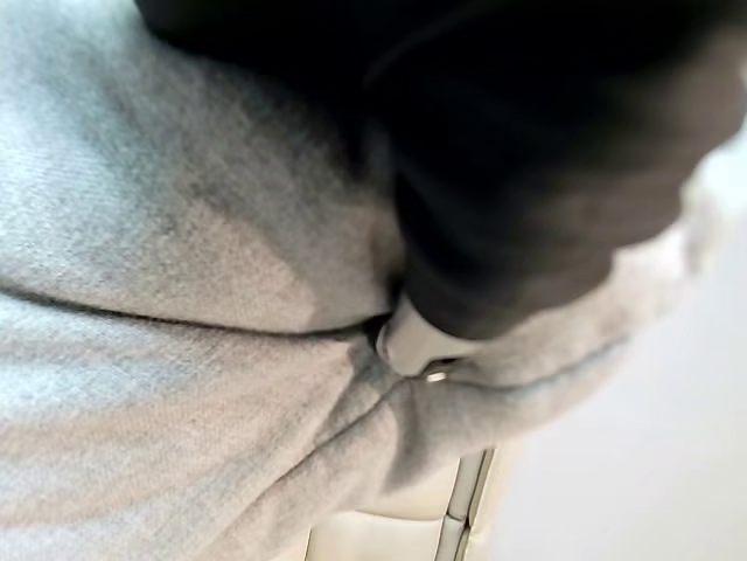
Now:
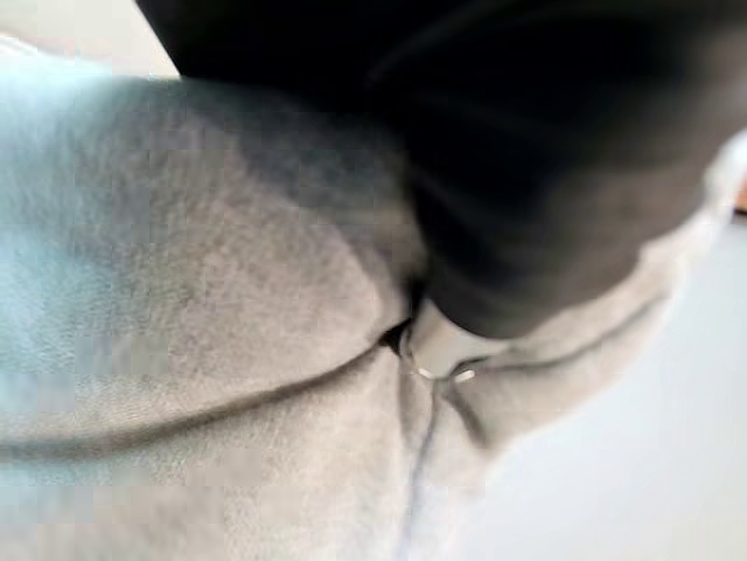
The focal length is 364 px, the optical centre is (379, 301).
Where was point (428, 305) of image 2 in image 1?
moved
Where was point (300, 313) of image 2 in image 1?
moved
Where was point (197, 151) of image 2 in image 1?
moved
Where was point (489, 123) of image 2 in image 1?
on the gripper
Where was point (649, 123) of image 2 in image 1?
on the gripper
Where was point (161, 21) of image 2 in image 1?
on the gripper
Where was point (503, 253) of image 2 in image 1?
on the gripper
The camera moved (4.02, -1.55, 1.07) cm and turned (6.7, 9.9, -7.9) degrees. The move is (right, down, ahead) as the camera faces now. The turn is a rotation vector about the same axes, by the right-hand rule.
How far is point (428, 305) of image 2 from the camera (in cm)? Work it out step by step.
Same point in image 1: it moved, so can't triangulate
Estimated depth ≈ 8.7 cm
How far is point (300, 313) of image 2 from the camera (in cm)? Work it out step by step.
Same point in image 1: it moved, so can't triangulate
Estimated depth ≈ 8.4 cm
